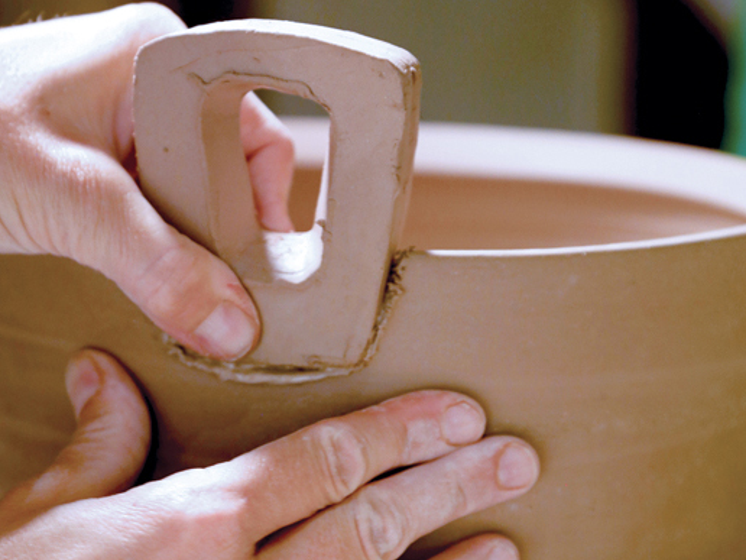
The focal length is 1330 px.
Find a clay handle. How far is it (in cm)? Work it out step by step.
Pixel: (219, 188)
Opposite edges: (224, 23), (357, 359)
Apparent span = sqrt((357 - 224)^2 + (359 - 23)^2) = 361 px
Actual span: about 11.3 cm
Depth = focal length * actual span / apparent span = 1330 * 11.3 / 361 = 41.6 cm
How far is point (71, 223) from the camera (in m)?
0.423
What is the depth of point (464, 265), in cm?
42.0
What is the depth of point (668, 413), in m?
0.447
